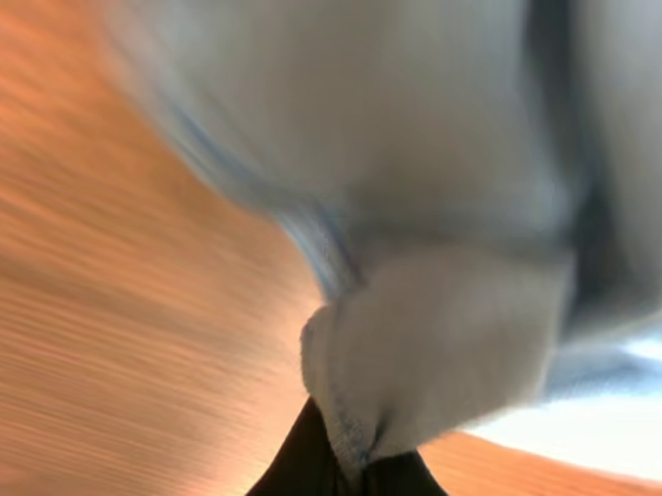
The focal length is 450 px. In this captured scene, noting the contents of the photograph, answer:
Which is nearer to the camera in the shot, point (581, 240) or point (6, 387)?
point (581, 240)

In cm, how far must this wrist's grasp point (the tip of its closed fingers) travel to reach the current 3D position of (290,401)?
5.4

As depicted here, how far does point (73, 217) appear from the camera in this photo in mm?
124

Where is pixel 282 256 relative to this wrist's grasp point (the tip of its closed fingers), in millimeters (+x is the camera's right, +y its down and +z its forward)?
(-17, -32, 29)

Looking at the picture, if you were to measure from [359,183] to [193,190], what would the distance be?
4.3 centimetres

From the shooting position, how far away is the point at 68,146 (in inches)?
4.53

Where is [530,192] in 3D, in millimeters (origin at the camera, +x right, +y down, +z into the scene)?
(55, -15, 121)

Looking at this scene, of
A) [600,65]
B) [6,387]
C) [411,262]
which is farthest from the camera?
[6,387]

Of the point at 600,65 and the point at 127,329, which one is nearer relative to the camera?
the point at 600,65

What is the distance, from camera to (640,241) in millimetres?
129

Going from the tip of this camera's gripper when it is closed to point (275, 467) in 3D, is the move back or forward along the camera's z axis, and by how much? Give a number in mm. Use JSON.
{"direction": "back", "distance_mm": 34}

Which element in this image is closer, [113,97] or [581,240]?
[113,97]

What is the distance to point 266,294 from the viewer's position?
12.9 centimetres

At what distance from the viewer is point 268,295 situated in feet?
0.42

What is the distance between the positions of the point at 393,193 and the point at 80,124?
3.16 inches

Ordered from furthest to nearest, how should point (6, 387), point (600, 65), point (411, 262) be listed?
1. point (6, 387)
2. point (411, 262)
3. point (600, 65)

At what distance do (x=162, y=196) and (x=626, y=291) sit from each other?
0.14 m

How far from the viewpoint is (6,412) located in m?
0.16

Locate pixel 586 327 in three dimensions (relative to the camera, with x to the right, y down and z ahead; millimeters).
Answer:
(85, 26, 144)

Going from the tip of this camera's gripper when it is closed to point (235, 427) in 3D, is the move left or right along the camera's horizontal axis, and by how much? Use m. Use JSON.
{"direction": "left", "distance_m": 0.036}

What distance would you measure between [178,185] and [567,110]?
101 millimetres

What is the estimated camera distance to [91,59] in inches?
4.13

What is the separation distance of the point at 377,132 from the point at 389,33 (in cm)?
2.3

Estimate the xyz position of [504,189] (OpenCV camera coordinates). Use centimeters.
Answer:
(4.8, -1.6, 12.1)

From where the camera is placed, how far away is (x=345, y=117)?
0.364 ft

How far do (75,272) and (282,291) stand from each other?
60 mm

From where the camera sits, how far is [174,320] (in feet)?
0.44
